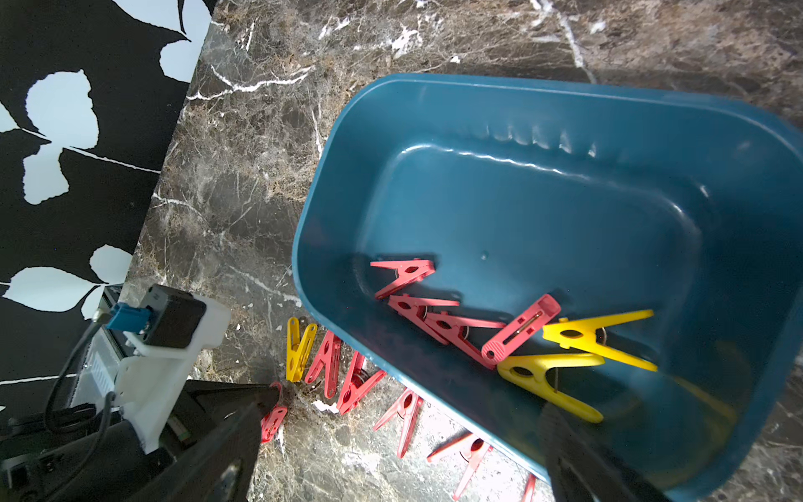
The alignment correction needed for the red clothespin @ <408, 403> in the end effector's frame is 0.7 cm right and 10.3 cm down.
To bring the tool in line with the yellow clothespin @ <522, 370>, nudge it right.
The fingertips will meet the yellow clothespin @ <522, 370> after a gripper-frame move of 8.0 cm right, 5.4 cm down and 7.1 cm forward.
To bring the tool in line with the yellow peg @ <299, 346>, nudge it left.
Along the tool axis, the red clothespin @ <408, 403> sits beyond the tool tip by 8.5 cm.
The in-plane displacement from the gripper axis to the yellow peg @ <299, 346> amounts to 9.5 cm left and 10.3 cm down.
